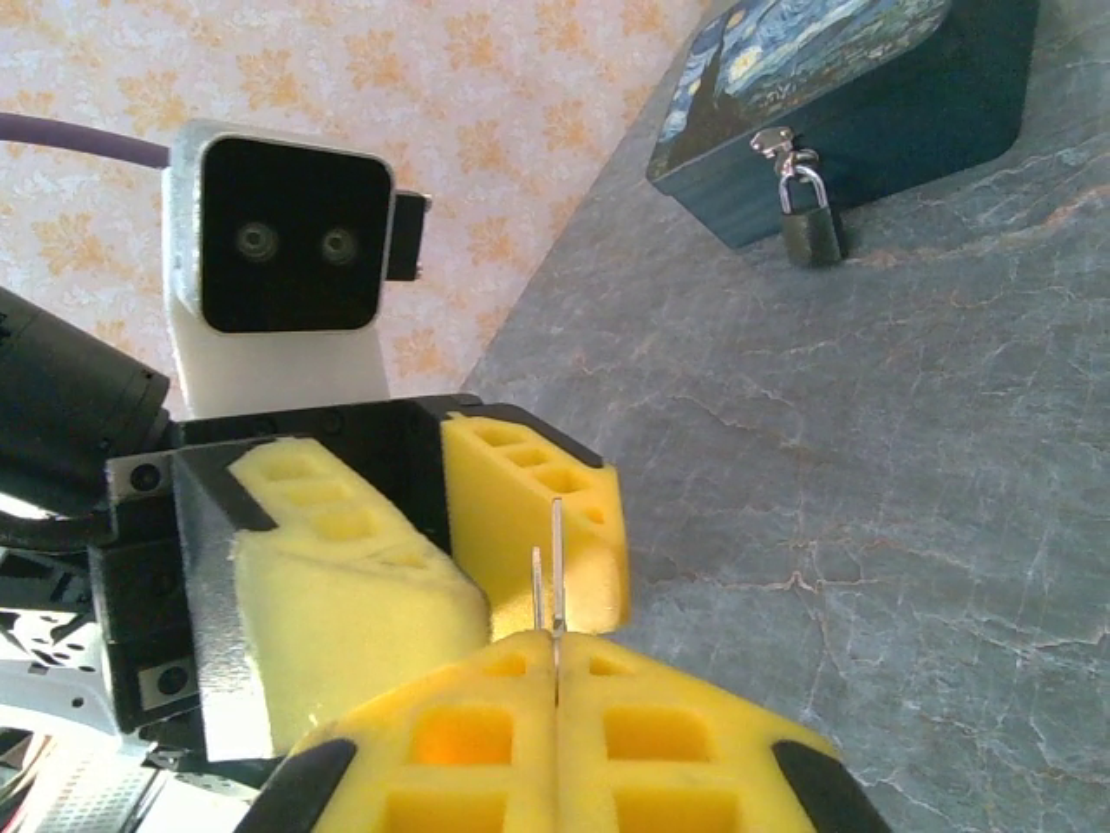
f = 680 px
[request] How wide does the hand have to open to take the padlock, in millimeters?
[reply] ~25 millimeters
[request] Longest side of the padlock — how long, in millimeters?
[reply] ~51 millimeters
